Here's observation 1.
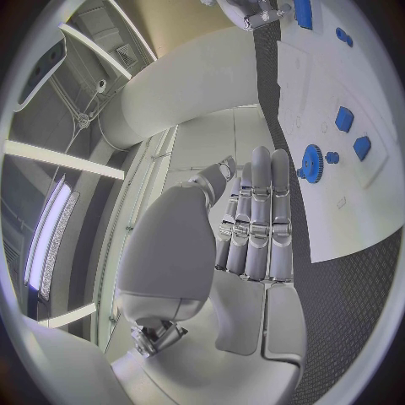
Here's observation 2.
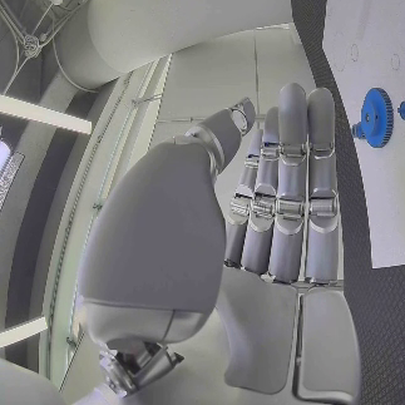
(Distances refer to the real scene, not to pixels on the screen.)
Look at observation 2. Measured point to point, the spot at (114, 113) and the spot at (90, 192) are 72.9 cm apart.
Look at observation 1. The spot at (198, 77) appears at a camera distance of 83.1 cm.
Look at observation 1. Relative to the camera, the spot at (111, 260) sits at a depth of 122.0 cm.
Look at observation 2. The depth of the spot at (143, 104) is 178.0 cm.
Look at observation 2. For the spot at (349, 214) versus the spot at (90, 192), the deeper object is the spot at (90, 192).
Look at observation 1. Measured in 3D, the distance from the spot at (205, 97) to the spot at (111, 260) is 201.5 cm.
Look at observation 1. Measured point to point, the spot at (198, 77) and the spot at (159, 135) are 143.7 cm apart.
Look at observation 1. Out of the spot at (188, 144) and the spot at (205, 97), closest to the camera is the spot at (205, 97).
